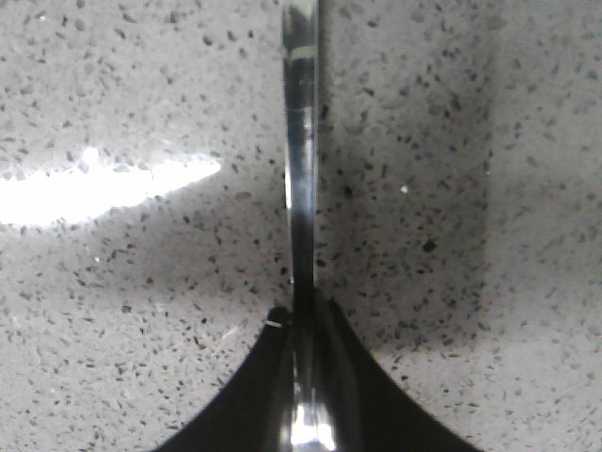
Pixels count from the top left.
How far apart are the spot at pixel (259, 346) and the spot at pixel (483, 71) in real space, point to point?
8.1 centimeters

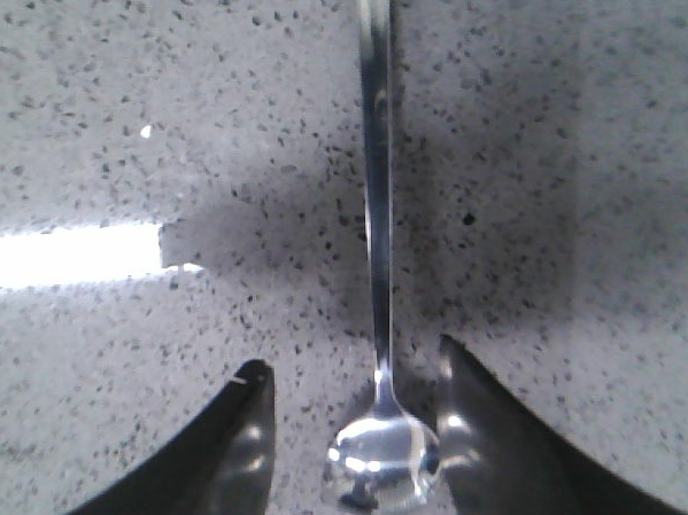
How far apart are the spot at pixel (571, 305) and the spot at pixel (663, 151) in real space, point to point?
4.8 centimeters

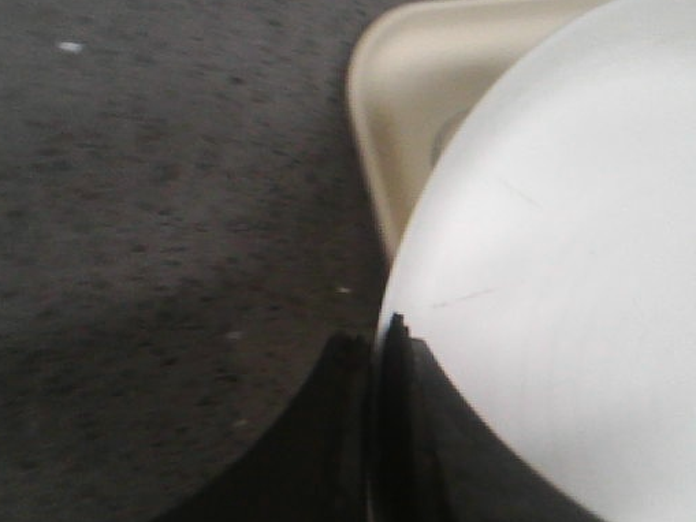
How far apart are the spot at pixel (189, 448) and the spot at pixel (218, 319) in real space, point to point?
3.5 centimeters

